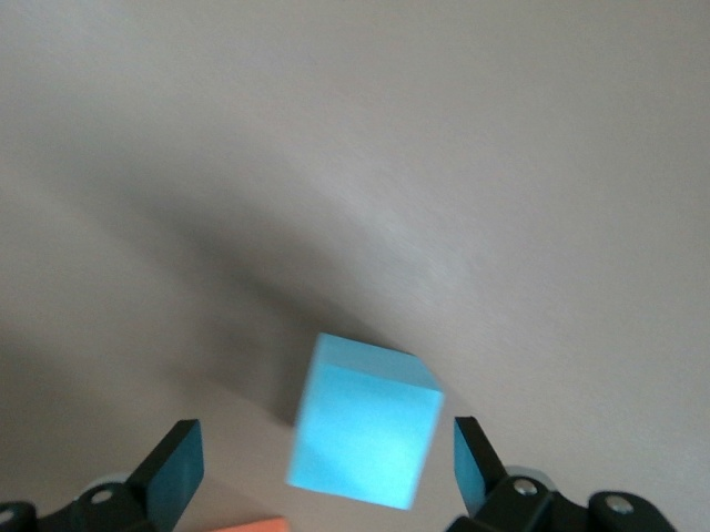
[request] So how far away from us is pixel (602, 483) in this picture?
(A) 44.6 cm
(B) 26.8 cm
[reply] B
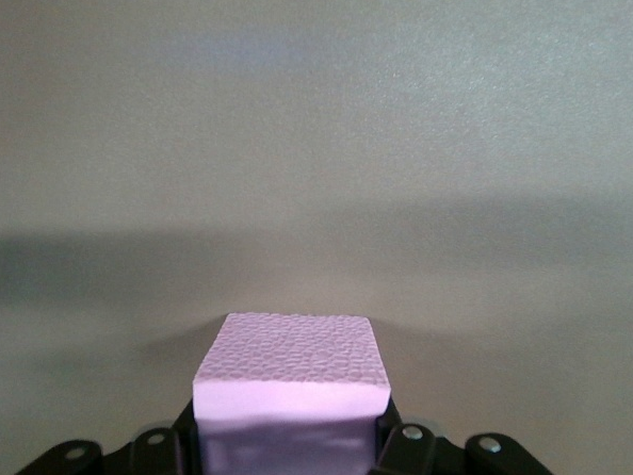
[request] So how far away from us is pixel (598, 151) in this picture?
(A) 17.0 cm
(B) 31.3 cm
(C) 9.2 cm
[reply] A
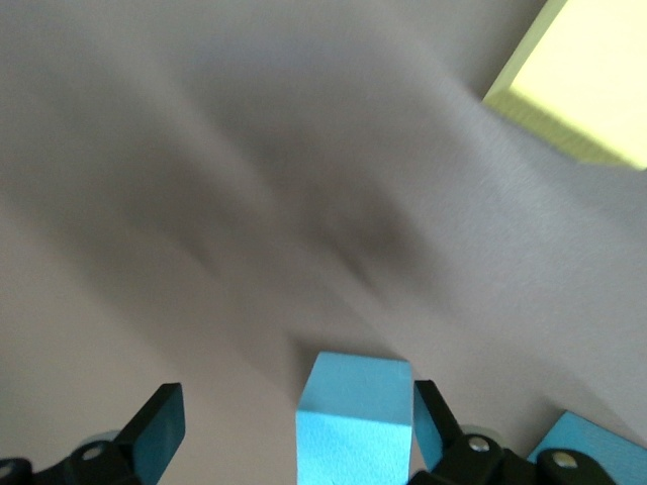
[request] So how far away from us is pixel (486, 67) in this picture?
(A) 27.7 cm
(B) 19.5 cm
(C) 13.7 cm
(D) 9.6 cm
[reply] B
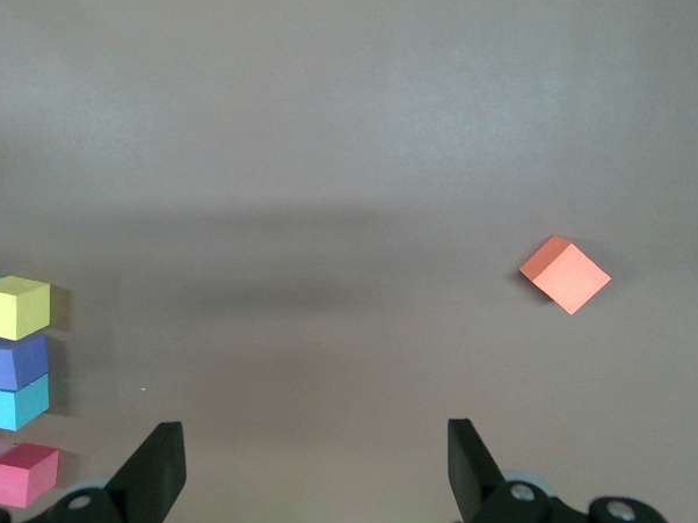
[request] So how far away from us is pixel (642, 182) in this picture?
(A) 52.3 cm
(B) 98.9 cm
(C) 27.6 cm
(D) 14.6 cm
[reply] A
